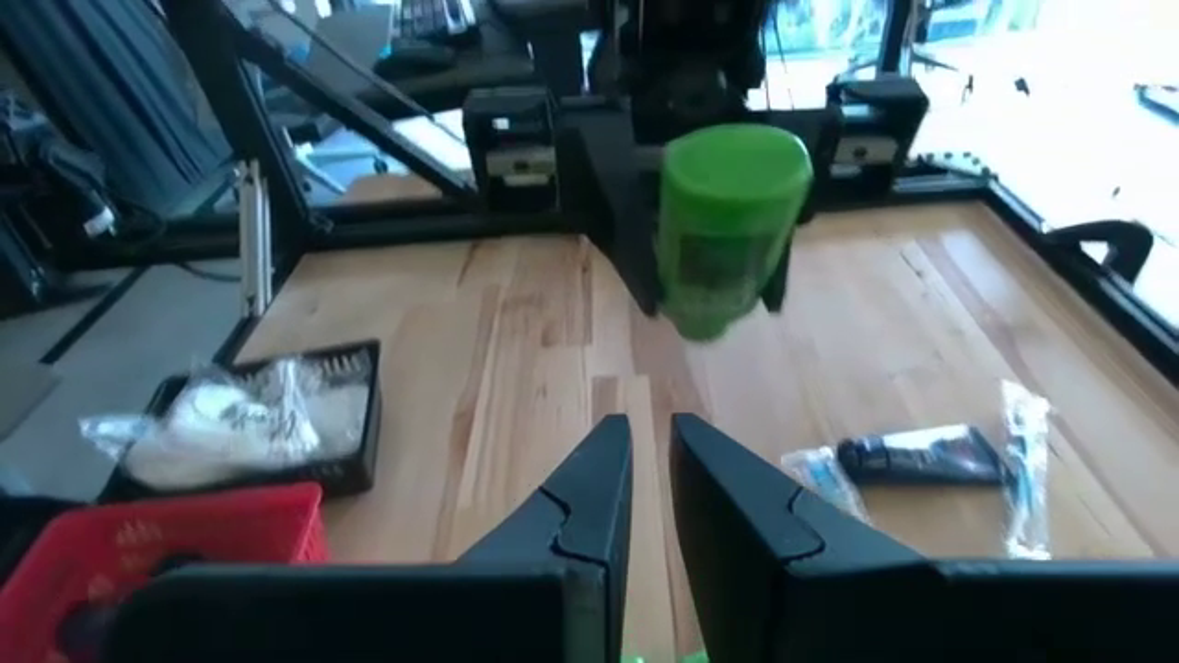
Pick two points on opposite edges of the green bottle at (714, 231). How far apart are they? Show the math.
Actual span ≈ 3.7 cm
Endpoints: (659, 227), (790, 237)
Span in pixels = √((790 − 659)² + (237 − 227)²) = 131 px
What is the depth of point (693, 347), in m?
0.476
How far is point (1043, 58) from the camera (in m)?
3.067
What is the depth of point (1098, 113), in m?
2.624
